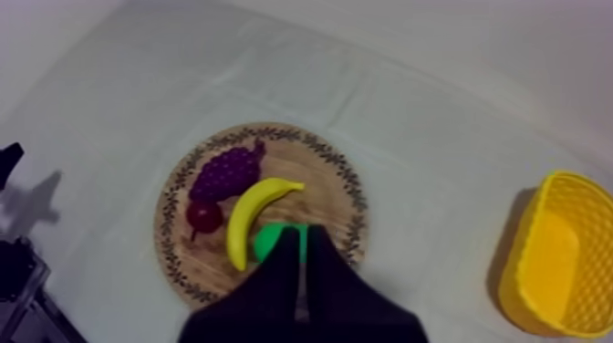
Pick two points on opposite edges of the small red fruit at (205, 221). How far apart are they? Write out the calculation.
Actual size: about 4.2 cm
Endpoints: (201, 202), (208, 233)
Size in the image = sqrt((208 - 201)^2 + (233 - 202)^2) = 32 px
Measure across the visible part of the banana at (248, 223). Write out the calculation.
Actual size: about 12.3 cm
Endpoints: (228, 253), (281, 179)
Size in the image = sqrt((281 - 228)^2 + (253 - 179)^2) = 91 px
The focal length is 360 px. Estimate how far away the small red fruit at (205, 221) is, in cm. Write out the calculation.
Distance from the camera = focal length * actual size / size in the image = 360 * 4.2 / 32 = 47.2 cm
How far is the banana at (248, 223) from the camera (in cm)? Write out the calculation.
Distance from the camera = focal length * actual size / size in the image = 360 * 12.3 / 91 = 48.7 cm
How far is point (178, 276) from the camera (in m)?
0.438
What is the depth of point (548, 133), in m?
0.549
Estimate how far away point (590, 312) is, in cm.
35.7
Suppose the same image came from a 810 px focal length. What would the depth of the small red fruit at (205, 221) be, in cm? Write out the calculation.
Distance from the camera = focal length * actual size / size in the image = 810 * 4.2 / 32 = 106.3 cm
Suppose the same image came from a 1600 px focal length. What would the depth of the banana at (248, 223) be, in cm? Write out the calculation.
Distance from the camera = focal length * actual size / size in the image = 1600 * 12.3 / 91 = 216.3 cm
